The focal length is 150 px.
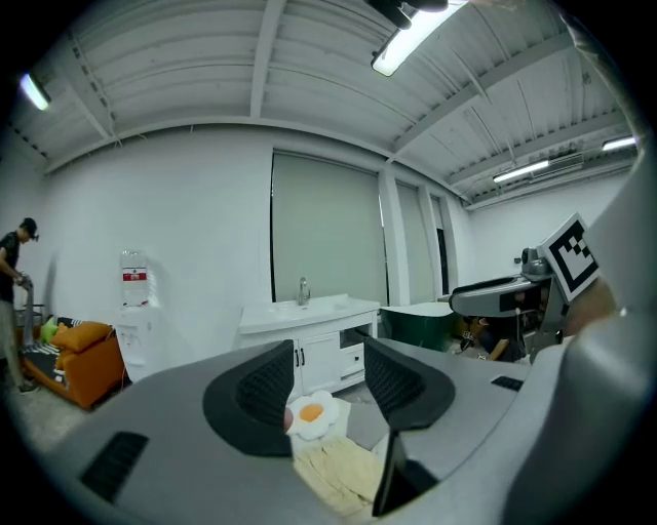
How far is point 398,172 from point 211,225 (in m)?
2.618

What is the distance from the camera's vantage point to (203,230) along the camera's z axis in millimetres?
1111

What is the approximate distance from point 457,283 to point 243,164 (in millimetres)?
4067

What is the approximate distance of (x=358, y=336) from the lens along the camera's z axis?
49.70 inches

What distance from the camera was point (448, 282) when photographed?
2882 mm

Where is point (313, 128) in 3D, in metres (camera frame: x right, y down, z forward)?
(-0.161, -1.513, 1.394)

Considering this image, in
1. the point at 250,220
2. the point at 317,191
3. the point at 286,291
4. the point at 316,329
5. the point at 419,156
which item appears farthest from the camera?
the point at 419,156

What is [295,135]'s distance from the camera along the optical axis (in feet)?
4.875

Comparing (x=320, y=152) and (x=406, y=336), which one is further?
(x=320, y=152)

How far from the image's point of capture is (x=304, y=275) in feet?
5.175

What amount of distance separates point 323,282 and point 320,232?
55.6 centimetres

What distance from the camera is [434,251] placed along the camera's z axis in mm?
2393

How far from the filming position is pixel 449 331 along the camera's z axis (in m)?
1.384

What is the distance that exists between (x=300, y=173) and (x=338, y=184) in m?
0.500

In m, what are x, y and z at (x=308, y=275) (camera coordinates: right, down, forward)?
(-0.204, 0.111, 1.599)

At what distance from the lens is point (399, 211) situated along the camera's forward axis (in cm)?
207.7

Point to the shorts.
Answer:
[341,473]

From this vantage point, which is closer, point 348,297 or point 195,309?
point 195,309
